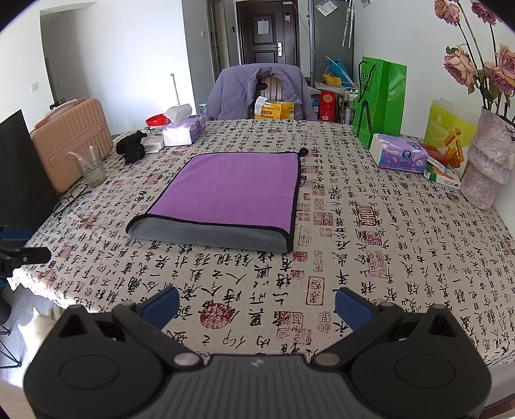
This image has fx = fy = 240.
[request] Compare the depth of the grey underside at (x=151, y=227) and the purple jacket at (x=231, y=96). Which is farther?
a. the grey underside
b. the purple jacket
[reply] b
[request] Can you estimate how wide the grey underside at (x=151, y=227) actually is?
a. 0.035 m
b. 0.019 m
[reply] a
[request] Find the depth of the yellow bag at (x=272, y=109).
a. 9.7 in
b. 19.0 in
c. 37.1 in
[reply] c
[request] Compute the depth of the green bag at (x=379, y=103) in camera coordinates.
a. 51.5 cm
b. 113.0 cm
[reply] a
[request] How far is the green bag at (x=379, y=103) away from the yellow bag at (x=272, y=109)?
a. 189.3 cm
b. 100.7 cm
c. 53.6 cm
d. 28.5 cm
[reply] c
